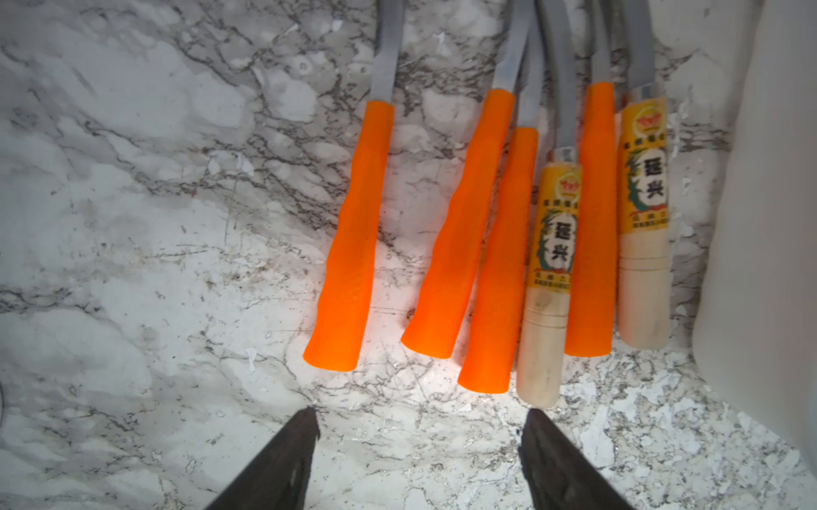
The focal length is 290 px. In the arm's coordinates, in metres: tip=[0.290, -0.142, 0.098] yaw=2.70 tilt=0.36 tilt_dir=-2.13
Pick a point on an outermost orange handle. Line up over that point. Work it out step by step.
Outermost orange handle: at (333, 349)
Spot straight below the gripper: (407, 335)
Offset right in the image ≈ -0.042 m
Offset up in the image ≈ -0.004 m
Image right, in the arm's axes = (cos(yaw), sin(yaw)) = (cos(2.70), sin(2.70)) = (-0.904, 0.427)
Image up, in the arm's axes = (-sin(yaw), cos(yaw)) = (-0.427, -0.904)
Move = offset right × image right + offset up × image up = -0.042 × (-0.904, 0.427) + (-0.004) × (-0.427, -0.904) = (0.040, -0.014) m
New position = tip + move = (0.290, -0.142) + (0.040, -0.014) = (0.330, -0.156) m
Distance to move = √(0.040² + (-0.014)²) = 0.042 m
Lined up before moving (within 0.02 m)? 0.042 ≥ 0.02, so no
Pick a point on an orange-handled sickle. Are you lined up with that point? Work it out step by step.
Orange-handled sickle: at (500, 287)
Spot straight below the gripper: (407, 335)
Offset right in the image ≈ 0.054 m
Offset up in the image ≈ 0.027 m
Image right, in the arm's axes = (cos(yaw), sin(yaw)) = (cos(2.70), sin(2.70)) = (-0.904, 0.427)
Image up, in the arm's axes = (-sin(yaw), cos(yaw)) = (-0.427, -0.904)
Move = offset right × image right + offset up × image up = 0.054 × (-0.904, 0.427) + 0.027 × (-0.427, -0.904) = (-0.060, -0.001) m
New position = tip + move = (0.290, -0.142) + (-0.060, -0.001) = (0.230, -0.143) m
Distance to move = √((-0.060)² + (-0.001)²) = 0.060 m
Lined up (within 0.02 m)? 0.060 ≥ 0.02, so no
